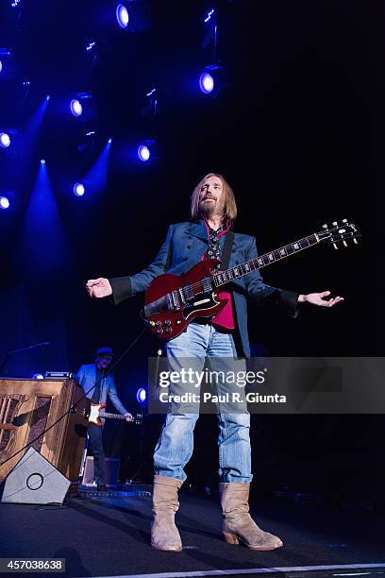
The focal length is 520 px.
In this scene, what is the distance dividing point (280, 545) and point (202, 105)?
256 inches

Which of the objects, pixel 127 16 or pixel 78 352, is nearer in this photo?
pixel 127 16

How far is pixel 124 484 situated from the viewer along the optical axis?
28.8 ft

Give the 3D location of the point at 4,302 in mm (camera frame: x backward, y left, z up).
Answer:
(-10766, 3886, -282)

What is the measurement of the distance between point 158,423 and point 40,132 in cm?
583

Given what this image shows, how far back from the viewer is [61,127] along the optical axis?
30.3ft

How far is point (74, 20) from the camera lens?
22.7 ft

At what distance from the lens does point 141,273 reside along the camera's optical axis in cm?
298

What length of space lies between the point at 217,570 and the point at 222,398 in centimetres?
91

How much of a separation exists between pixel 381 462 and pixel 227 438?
14.1 feet

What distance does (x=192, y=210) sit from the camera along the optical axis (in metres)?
3.27

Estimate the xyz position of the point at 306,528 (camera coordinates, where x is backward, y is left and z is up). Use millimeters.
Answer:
(-3748, -817, -1719)

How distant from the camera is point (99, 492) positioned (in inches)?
257

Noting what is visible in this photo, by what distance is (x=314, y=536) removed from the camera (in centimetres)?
322

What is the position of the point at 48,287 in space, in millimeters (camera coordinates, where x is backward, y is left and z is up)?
(-11188, 3087, 30)

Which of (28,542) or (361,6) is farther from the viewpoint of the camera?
(361,6)

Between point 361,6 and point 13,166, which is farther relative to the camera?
point 13,166

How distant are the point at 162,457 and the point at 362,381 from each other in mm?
5036

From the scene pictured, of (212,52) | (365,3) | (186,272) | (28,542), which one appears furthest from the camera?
(212,52)

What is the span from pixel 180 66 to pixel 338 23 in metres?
2.32

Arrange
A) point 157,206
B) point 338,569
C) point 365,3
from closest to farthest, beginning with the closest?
point 338,569
point 365,3
point 157,206

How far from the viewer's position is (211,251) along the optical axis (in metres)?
3.05

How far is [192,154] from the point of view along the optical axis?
27.9 ft
